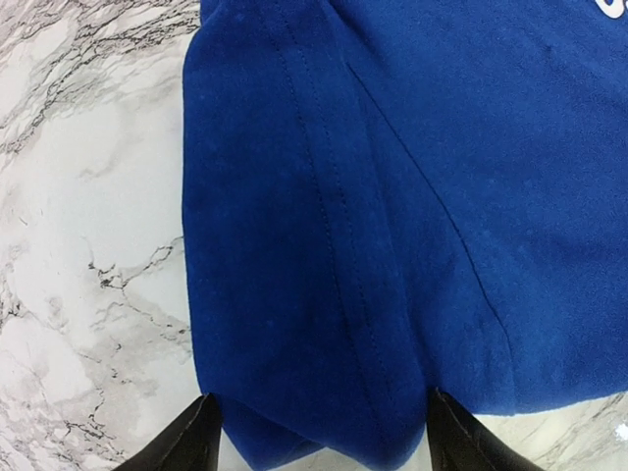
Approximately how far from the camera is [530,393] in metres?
0.098

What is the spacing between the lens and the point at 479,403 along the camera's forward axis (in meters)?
0.100

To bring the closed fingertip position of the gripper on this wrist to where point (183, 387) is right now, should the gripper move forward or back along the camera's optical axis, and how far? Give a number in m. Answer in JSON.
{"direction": "forward", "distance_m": 0.019}

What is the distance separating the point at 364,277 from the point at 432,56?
0.256 feet

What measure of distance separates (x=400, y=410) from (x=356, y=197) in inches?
2.84

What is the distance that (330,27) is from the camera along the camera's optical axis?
0.098 m

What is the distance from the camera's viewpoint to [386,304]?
0.100m

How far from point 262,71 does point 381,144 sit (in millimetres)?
47

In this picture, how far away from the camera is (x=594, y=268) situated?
93 mm

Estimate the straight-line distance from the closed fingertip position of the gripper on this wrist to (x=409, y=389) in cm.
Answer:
3.0

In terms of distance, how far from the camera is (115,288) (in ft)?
0.371

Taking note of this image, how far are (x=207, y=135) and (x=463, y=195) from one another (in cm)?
8.6

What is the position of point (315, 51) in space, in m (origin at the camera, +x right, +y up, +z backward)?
(-0.002, 0.064, -0.098)

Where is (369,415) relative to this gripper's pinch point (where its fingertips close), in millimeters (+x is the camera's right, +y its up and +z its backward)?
(16, -5, -8)

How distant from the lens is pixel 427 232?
0.324ft

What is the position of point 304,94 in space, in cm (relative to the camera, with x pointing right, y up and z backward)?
(-0.5, 4.7, -9.9)

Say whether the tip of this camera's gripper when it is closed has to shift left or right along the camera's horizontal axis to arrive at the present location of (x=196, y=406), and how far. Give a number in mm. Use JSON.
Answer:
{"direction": "left", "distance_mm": 36}

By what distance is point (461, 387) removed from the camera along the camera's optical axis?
9.9 centimetres

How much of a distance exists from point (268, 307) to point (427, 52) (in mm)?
101

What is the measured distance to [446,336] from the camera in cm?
9.9

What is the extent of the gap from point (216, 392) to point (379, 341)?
6.0 centimetres

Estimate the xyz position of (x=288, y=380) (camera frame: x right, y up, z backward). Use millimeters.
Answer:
(-10, -45, -102)

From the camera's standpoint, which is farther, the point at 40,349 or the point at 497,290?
the point at 40,349

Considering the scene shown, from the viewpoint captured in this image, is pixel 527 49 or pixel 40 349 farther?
pixel 40 349
